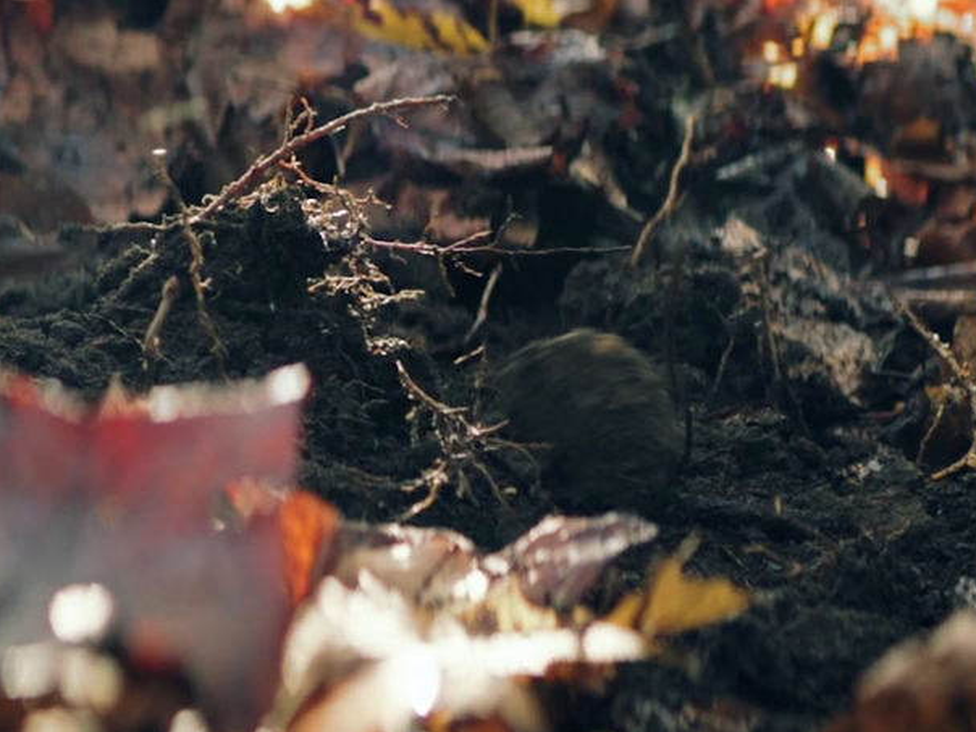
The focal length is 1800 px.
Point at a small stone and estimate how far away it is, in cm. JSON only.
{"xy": [593, 419], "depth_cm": 56.6}
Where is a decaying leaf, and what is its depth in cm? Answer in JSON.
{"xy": [70, 543], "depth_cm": 37.2}
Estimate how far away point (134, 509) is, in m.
0.38
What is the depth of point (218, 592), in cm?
37.7
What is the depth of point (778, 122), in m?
0.75
